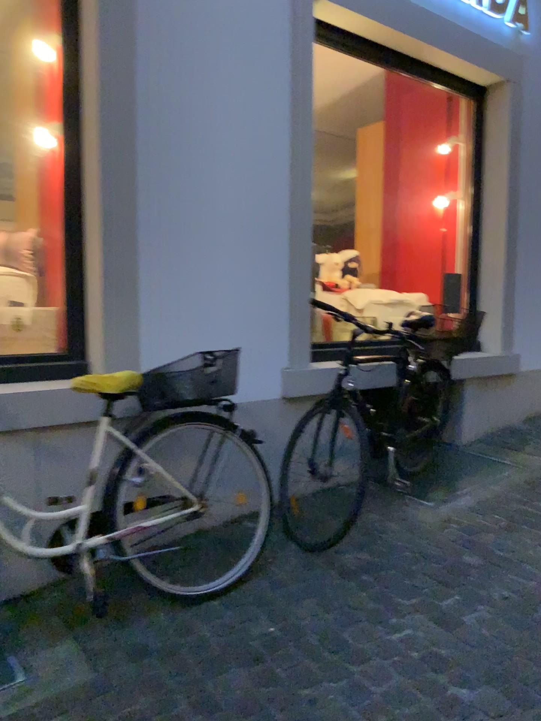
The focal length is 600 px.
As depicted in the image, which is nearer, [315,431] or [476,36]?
[315,431]

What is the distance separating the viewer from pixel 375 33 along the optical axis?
137 inches

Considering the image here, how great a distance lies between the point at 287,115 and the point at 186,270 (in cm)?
98

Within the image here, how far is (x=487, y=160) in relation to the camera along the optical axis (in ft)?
14.1

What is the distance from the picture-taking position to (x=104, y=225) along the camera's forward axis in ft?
8.34

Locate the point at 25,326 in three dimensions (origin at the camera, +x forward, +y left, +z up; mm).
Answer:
(2992, 1222, 130)

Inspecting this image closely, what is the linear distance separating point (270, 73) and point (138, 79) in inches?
28.8

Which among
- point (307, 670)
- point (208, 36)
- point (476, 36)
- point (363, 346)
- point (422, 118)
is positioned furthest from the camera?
point (422, 118)

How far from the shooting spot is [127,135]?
2.52 m

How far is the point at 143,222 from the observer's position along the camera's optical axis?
102 inches

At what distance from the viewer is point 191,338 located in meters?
2.78

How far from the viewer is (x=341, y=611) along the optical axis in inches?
86.7

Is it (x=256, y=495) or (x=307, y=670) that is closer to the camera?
(x=307, y=670)

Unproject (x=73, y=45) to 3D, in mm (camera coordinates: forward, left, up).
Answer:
(2449, 804, 1261)

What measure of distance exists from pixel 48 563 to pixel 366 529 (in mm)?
1429

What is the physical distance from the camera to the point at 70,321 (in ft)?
9.49

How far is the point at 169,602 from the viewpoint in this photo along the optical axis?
236 cm

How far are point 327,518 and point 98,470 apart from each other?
3.83 ft

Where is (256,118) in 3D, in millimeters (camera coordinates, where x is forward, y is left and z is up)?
(2924, 63, 1147)

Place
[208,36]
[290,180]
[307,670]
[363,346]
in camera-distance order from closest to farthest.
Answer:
[307,670]
[208,36]
[290,180]
[363,346]

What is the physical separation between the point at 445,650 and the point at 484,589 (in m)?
0.42

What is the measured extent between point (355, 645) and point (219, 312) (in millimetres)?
1549
